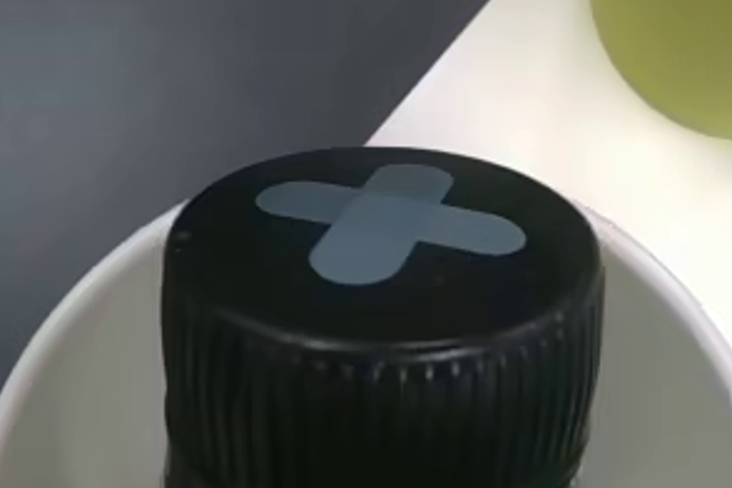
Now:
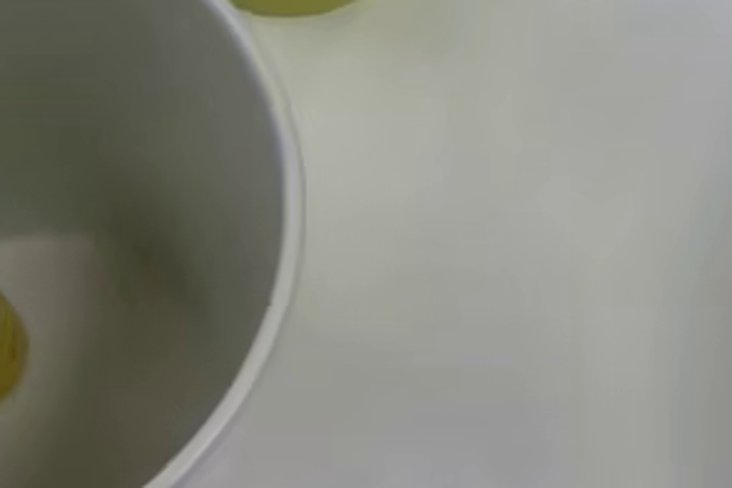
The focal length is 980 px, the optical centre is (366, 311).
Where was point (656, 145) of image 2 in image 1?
out of view
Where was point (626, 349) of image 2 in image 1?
out of view
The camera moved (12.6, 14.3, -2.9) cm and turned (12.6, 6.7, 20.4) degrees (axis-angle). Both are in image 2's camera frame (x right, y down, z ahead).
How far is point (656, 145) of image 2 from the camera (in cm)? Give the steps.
Same point in image 1: out of view, so can't triangulate
Estimated depth ≈ 55.5 cm
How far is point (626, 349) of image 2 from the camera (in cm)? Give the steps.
Same point in image 1: out of view, so can't triangulate
Estimated depth ≈ 51.7 cm
